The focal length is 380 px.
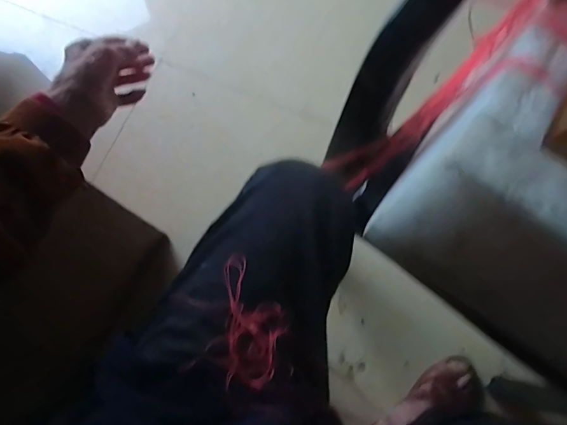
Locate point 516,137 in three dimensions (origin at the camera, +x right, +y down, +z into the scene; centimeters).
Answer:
(12.7, -4.1, 21.5)

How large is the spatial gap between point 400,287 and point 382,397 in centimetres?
18.4

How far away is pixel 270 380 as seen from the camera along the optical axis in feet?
0.842

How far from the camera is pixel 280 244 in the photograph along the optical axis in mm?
285

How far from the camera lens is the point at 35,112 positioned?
0.985 feet

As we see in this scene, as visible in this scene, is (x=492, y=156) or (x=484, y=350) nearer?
(x=492, y=156)

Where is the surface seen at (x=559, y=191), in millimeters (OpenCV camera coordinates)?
(143, -11, 207)

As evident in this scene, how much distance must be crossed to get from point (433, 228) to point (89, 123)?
30.6 centimetres

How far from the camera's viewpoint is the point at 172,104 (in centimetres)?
74.7

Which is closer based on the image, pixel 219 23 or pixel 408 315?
pixel 408 315

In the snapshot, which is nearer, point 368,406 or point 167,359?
point 167,359

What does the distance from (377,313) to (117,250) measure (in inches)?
17.23

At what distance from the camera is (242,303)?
26.2 centimetres

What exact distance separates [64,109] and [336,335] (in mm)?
536

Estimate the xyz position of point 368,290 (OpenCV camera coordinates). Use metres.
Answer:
(0.146, 0.136, 0.675)

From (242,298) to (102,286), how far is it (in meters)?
0.319

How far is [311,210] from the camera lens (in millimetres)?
291

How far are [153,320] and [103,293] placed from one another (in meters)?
0.260

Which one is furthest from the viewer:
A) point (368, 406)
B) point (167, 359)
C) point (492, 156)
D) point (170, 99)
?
point (170, 99)

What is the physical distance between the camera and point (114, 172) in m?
0.727

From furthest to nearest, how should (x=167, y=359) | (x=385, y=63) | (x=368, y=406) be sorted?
(x=368, y=406), (x=385, y=63), (x=167, y=359)

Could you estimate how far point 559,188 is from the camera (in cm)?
20.8

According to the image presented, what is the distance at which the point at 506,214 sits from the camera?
21.3 centimetres
